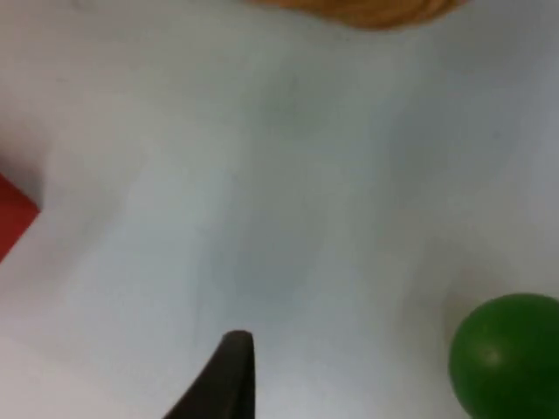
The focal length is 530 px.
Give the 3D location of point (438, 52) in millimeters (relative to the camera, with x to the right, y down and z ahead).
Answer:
(60, -65, 202)

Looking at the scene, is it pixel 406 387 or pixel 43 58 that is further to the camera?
pixel 43 58

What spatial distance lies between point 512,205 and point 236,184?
10.0 centimetres

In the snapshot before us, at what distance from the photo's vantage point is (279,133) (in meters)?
0.201

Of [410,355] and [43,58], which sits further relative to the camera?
[43,58]

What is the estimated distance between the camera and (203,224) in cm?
19.8

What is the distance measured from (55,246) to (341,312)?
0.357 ft

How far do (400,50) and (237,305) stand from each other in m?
0.114

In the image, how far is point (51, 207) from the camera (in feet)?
0.662

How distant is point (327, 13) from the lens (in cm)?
19.6

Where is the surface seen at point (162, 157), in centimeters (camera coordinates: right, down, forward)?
(-4.4, -2.5, 20.2)

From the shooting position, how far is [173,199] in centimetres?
20.0

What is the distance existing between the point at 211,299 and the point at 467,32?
13.8 centimetres

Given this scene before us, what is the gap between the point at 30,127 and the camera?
206 mm

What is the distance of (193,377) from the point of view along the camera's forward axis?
0.627 ft

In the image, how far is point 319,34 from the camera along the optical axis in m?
0.205

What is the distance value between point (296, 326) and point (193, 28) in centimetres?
12.1

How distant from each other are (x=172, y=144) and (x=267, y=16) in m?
0.062

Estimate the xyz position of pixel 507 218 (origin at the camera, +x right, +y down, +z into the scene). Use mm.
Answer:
(82, -2, 192)

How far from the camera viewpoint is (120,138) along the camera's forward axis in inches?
8.03
